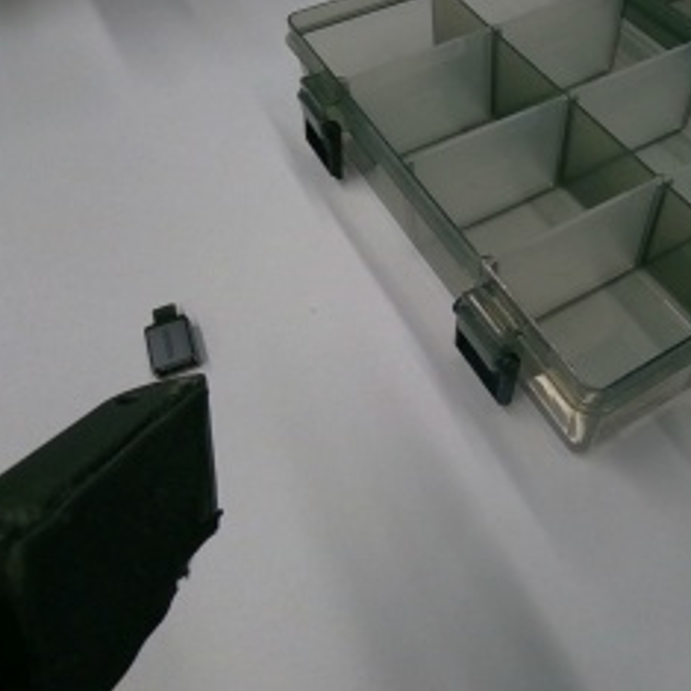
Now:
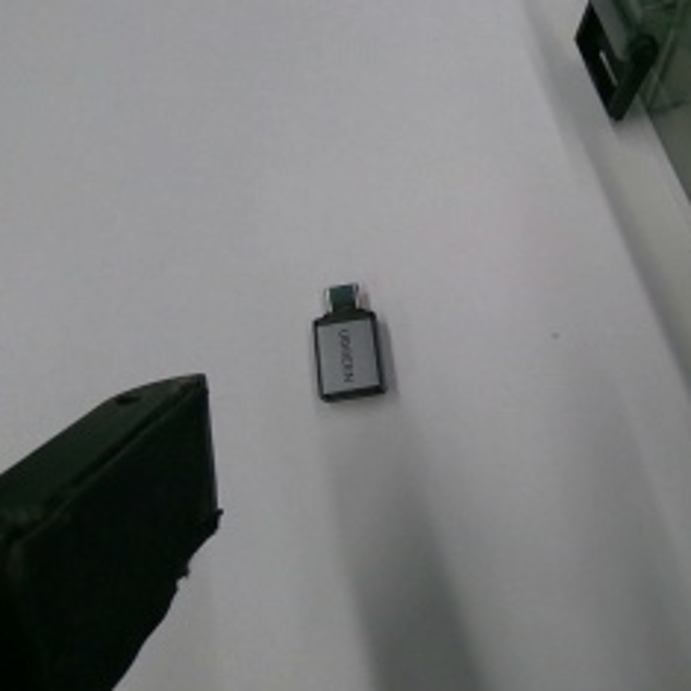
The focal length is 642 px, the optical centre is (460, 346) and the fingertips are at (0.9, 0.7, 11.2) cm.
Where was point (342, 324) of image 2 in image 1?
[164, 325]
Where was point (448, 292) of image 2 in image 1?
[239, 298]
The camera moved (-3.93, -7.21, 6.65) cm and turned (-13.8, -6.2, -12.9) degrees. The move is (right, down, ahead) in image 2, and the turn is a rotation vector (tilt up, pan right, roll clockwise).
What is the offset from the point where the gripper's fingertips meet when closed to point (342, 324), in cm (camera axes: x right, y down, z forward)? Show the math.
Match in image 1: (164, 325)
Lens distortion: small
With the camera's turn undone = (164, 325) rotated by (13.8, 6.2, 12.9) degrees = (262, 112)
Parallax in y = 112 − 324 = -212 px
Pixels from centre = 112 − 346 = -234 px
Depth = (focal length × move down − pixels from centre × move ahead) ÷ parallax = (642 × (-7.21) − (-234) × 6.65) ÷ (-212) = (-4628.82 − (-1556.1)) ÷ (-212) = -3072.72 ÷ (-212) = 14.5 cm
Right of the camera = (x − centre x) × depth ÷ focal length = (342 − 460) × 14.5 ÷ 642 = -2.7 cm
Down from the camera = (y − centre y) × depth ÷ focal length = (324 − 346) × 14.5 ÷ 642 = -0.5 cm
Offset = (right, down, depth) − fingertips = (-2.7, -0.5, 14.5) − (0.9, 0.7, 11.2) = (-3.6, -1.2, 3.3) cm
Between the fingers? no
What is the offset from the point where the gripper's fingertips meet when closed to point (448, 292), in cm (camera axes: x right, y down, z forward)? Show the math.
Match in image 1: (239, 298)
Lens distortion: small
With the camera's turn undone = (239, 298) rotated by (13.8, 6.2, 12.9) degrees = (338, 99)
Parallax in y = 99 − 292 = -193 px
Pixels from centre = 99 − 346 = -247 px
Depth = (focal length × move down − pixels from centre × move ahead) ÷ parallax = (642 × (-7.21) − (-247) × 6.65) ÷ (-193) = (-4628.82 − (-1642.55)) ÷ (-193) = -2986.27 ÷ (-193) = 15.5 cm
Right of the camera = (x − centre x) × depth ÷ focal length = (448 − 460) × 15.5 ÷ 642 = -0.3 cm
Down from the camera = (y − centre y) × depth ÷ focal length = (292 − 346) × 15.5 ÷ 642 = -1.3 cm
Offset = (right, down, depth) − fingertips = (-0.3, -1.3, 15.5) − (0.9, 0.7, 11.2) = (-1.2, -2.0, 4.3) cm
Between the fingers? no
